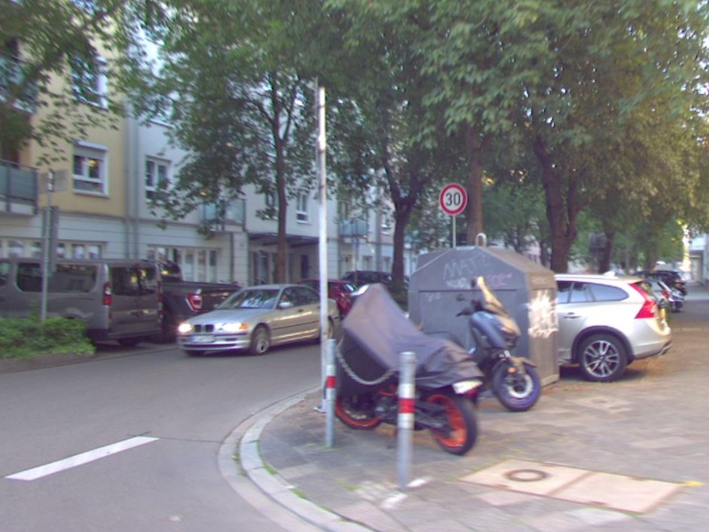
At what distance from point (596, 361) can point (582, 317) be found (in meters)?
0.63

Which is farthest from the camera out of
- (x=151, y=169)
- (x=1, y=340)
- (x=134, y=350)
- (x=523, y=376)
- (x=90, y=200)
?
(x=151, y=169)

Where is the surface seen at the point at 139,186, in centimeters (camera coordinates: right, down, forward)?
(-728, -266, 2749)

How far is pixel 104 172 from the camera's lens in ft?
86.3

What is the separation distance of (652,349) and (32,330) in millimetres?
11560

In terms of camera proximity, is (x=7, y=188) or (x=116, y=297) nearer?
(x=116, y=297)

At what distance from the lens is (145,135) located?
27914mm

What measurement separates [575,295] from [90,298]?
1069 cm

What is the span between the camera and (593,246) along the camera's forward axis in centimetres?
3741

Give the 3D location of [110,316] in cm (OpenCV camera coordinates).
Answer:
(-502, 104, 1672)

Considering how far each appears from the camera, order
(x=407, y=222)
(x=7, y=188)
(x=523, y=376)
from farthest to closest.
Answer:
1. (x=407, y=222)
2. (x=7, y=188)
3. (x=523, y=376)

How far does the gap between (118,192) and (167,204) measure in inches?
113

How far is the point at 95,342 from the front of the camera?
16783 mm

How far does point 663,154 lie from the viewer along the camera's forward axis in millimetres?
15621

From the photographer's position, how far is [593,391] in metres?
8.91

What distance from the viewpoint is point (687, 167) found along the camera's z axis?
15.4 m

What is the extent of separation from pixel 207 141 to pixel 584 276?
15.1m

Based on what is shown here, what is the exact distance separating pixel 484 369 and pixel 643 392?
373 cm

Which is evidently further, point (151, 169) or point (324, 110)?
point (151, 169)

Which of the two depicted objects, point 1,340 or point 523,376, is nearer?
point 523,376

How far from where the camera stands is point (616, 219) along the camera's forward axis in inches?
1158

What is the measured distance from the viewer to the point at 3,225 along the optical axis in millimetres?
22549

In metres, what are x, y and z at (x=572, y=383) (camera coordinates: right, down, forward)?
(2.92, 1.54, 9.72)
